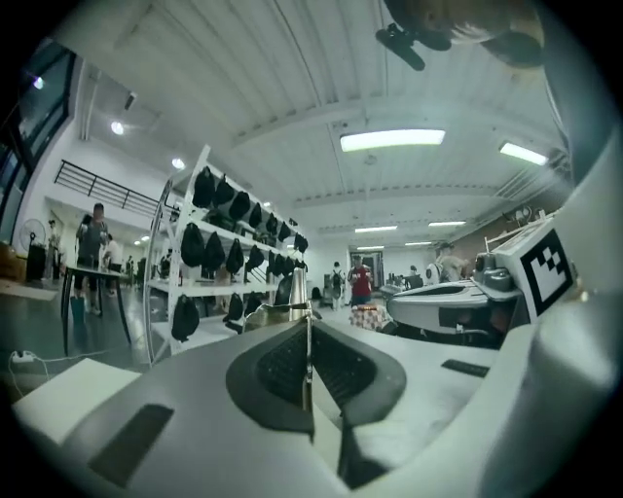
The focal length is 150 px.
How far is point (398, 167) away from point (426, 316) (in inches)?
114.47

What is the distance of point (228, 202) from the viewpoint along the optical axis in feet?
3.635

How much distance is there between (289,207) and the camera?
136.75 inches

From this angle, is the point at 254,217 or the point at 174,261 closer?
the point at 174,261

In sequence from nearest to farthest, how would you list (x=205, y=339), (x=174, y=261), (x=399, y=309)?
1. (x=399, y=309)
2. (x=174, y=261)
3. (x=205, y=339)

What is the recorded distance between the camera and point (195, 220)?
0.774m

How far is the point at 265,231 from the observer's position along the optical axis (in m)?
1.770

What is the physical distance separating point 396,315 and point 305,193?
129.37 inches

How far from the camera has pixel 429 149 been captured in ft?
5.282

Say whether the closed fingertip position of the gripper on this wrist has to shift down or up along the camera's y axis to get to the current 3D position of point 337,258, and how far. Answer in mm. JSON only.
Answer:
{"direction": "down", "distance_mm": 295}

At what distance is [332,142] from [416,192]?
2154 millimetres

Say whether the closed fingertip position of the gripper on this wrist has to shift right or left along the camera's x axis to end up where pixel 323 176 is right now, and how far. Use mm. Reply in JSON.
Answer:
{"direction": "right", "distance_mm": 239}

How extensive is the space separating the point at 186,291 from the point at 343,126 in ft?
7.465

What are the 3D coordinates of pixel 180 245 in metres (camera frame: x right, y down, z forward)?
(-0.730, -0.018, 0.670)

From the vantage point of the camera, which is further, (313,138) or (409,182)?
(409,182)

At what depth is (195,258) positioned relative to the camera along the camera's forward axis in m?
0.721

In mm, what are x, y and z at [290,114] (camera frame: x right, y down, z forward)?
(-232, -1582, 1360)

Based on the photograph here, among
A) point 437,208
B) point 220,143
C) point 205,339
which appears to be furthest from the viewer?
point 437,208

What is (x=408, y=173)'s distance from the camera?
7.405ft

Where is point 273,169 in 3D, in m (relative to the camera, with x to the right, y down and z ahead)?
(-0.657, -1.399, 2.371)

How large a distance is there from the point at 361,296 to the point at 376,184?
235.2cm

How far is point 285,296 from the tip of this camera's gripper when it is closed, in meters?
0.992

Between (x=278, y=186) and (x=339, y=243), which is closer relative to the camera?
(x=278, y=186)

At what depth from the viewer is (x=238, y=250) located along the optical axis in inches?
42.16

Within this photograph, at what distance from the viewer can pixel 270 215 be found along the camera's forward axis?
1592 mm

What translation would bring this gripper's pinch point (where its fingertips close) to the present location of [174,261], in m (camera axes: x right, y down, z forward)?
(-0.767, 0.016, 0.541)

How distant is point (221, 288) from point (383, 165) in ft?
9.257
